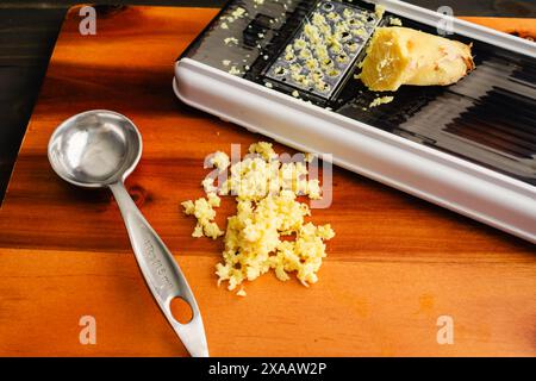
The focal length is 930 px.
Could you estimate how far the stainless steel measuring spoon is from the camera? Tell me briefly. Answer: Depth: 42.6 centimeters.
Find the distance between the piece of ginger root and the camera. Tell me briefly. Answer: Somewhere near 41.4 centimeters.
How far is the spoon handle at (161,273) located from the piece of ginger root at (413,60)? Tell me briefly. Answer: Looks like 14.5 centimeters.
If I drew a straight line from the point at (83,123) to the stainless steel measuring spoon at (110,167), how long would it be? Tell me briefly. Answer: Roughly 2.6 centimeters.
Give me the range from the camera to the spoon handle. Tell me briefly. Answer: Approximately 38.8 centimeters.
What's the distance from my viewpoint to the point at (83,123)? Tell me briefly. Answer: 43.4 centimeters.
